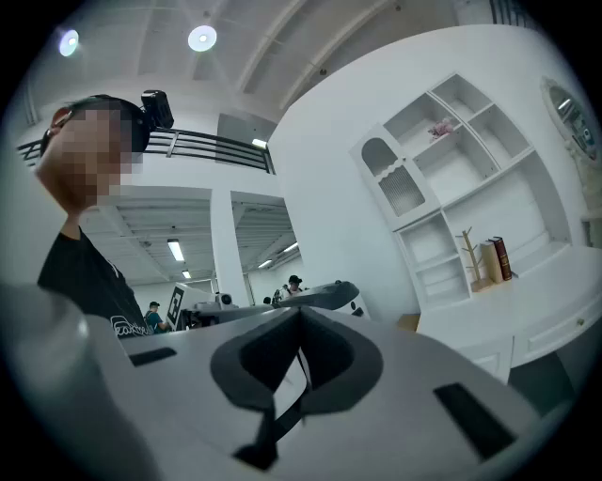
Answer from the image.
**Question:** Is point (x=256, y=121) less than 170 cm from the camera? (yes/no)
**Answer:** No

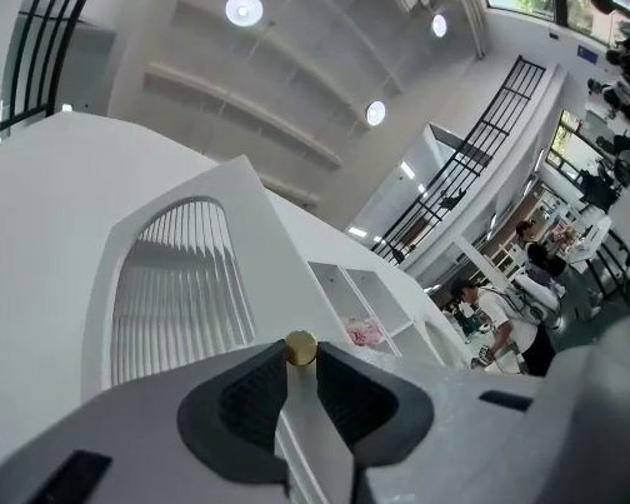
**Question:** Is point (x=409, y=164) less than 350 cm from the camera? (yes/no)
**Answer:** No

